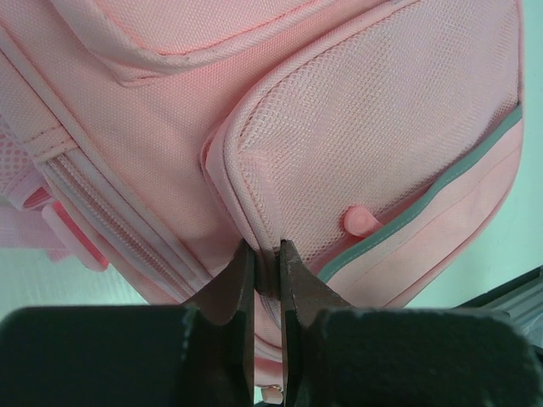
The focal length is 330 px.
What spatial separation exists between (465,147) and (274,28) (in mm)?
129

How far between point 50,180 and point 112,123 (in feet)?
0.094

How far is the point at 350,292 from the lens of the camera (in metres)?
0.171

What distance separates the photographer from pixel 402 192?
165 mm

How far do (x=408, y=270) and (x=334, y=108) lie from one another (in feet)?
0.353

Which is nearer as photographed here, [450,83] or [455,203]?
[450,83]

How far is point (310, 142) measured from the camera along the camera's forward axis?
0.409ft

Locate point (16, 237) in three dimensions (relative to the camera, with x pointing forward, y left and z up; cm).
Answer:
(21.3, 16.6, -1.4)

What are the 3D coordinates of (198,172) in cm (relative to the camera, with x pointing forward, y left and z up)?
(11.5, 2.6, 1.5)

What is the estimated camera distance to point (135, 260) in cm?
12.3

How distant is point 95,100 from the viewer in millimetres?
99

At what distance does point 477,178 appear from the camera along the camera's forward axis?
0.188 meters

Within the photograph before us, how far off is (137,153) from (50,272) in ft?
0.598

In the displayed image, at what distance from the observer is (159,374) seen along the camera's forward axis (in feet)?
0.097

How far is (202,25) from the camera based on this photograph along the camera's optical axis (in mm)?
95

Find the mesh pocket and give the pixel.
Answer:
(382, 127)

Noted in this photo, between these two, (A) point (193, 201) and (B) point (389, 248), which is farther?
(B) point (389, 248)

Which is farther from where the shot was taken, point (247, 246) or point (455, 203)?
point (455, 203)
